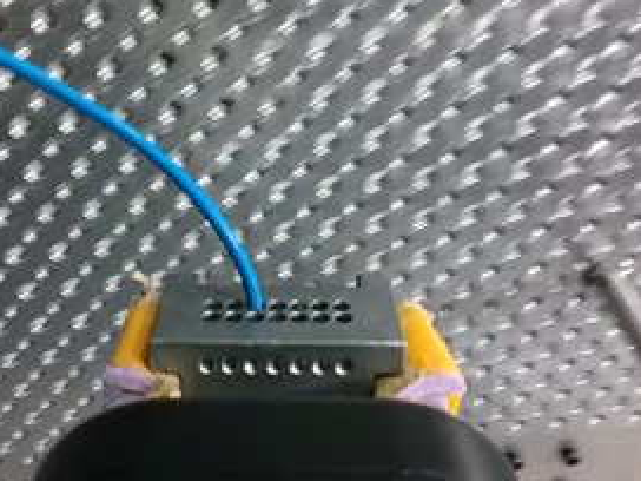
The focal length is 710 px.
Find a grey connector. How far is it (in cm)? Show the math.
Pixel: (274, 343)
Endpoints: (149, 335), (401, 335)
Apparent size = 401 - 149 = 252 px
Actual size ≈ 4.1 cm
Depth = focal length * actual size / apparent size = 710 * 4.1 / 252 = 11.6 cm
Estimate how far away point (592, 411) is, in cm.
36.5
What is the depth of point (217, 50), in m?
0.270
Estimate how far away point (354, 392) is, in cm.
11.7
